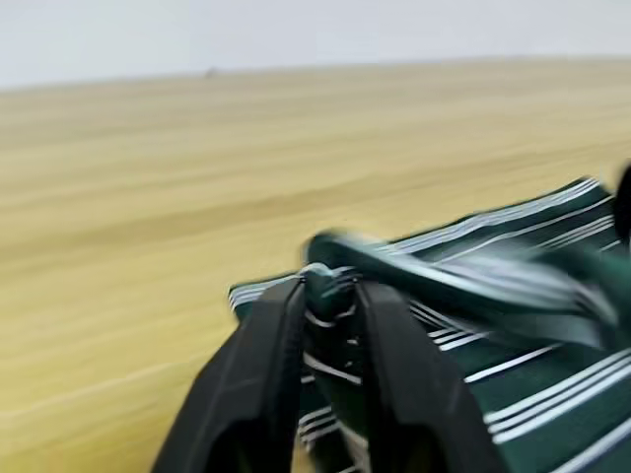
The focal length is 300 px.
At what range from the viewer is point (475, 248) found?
17.8 cm

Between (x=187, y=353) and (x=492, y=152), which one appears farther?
(x=492, y=152)

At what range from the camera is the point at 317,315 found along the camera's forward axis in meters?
0.100

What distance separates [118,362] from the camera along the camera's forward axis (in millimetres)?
138

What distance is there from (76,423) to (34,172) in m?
0.246

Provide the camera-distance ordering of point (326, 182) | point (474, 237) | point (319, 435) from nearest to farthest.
1. point (319, 435)
2. point (474, 237)
3. point (326, 182)

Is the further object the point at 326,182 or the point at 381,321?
the point at 326,182

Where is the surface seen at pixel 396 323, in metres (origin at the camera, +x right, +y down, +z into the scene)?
(0.017, 0.015, 0.068)

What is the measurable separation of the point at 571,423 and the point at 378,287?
0.111 m

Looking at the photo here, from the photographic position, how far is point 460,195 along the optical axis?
0.235 m

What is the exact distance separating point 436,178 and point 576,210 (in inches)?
3.89

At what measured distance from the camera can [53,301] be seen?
164 millimetres

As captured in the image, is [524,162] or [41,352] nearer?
[41,352]

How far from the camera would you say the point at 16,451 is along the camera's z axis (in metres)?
0.107

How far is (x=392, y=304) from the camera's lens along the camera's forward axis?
0.074 m

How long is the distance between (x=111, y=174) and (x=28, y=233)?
7.9 cm

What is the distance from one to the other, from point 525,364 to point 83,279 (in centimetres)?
23.9

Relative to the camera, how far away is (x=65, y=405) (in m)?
0.122

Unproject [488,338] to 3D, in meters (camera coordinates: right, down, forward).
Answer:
(0.076, 0.038, 0.137)

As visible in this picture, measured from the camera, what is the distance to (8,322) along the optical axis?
0.151 metres

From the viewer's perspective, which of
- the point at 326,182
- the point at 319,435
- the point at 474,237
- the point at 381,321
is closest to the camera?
the point at 381,321

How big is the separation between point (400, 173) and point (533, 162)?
0.415 feet

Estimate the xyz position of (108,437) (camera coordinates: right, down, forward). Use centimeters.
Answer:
(-8.1, 6.9, 11.4)
